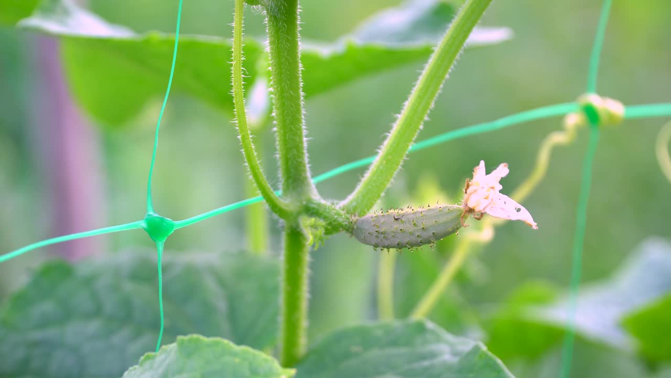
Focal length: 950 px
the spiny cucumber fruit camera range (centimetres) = 27.7
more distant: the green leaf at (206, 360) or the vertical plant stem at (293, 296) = vertical plant stem
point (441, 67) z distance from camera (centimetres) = 29.8
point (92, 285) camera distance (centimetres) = 36.5
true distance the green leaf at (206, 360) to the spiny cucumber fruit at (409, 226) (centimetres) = 6.9
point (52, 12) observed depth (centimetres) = 36.7
